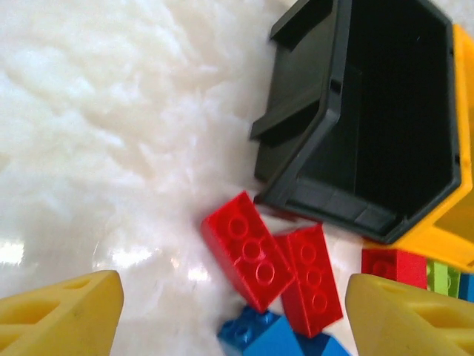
**Would you say the red lego at <246, 250> is wider than 0.02m? Write 1 for yes and 0 for no.**
1

**What's the distance from my viewpoint to the blue brick at <255, 334> (meters)? Just the number.**
0.156

**How long is the red lego at <246, 250> at its longest point (meters)? Just the number.**
0.062

**How much is the distance from the red lego at <246, 250> to the blue brick at <255, 334> (meters)? Just the number.**
0.045

**Estimate depth: the red lego at <246, 250>. Use meters. Just the number.**
0.173

